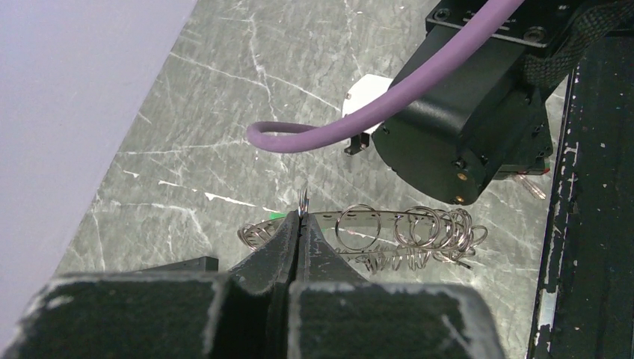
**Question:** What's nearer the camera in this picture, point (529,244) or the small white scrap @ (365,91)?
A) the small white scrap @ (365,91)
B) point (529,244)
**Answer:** A

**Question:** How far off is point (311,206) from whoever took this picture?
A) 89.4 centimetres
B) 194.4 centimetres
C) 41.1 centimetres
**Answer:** C

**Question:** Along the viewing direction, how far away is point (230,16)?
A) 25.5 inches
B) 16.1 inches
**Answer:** A

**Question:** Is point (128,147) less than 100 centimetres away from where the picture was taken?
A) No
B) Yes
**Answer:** B

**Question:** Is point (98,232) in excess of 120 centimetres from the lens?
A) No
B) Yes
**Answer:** A

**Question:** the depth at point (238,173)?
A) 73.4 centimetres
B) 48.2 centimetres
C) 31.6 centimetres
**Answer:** B

